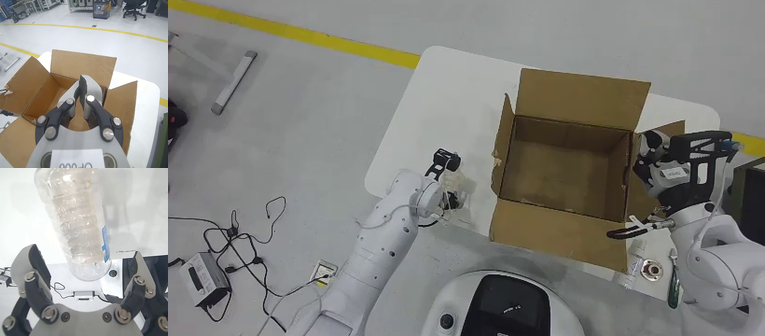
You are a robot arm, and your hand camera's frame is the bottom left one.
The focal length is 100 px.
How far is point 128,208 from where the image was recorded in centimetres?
13.6

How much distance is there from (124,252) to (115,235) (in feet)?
0.136

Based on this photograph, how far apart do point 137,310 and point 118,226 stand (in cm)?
12.0

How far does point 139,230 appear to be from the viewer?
0.510 ft

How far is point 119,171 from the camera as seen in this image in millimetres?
111

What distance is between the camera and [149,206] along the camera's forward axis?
132 millimetres

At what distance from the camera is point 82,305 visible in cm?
139.8

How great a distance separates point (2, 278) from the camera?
115.6 cm

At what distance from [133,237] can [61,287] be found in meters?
1.251

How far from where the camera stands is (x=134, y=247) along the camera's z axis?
0.577ft

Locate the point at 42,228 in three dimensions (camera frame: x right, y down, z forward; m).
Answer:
(-0.070, -0.040, 0.164)

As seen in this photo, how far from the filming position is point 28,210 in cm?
14.7

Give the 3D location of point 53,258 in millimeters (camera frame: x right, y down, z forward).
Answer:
(-62, 13, 201)

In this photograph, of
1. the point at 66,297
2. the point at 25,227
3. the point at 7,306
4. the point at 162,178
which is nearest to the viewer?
the point at 162,178

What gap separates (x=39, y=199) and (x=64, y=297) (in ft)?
4.620

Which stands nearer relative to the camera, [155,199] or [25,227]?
[155,199]

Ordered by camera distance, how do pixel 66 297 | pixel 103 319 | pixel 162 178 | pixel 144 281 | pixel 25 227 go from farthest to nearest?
pixel 66 297
pixel 25 227
pixel 162 178
pixel 144 281
pixel 103 319

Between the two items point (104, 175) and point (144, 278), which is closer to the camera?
point (144, 278)

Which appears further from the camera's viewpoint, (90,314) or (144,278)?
(144,278)

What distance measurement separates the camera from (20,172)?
118mm

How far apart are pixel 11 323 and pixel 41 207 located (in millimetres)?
140

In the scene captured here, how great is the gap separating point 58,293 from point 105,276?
942 millimetres

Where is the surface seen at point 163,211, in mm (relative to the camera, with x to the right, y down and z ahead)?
(118, -61, 135)
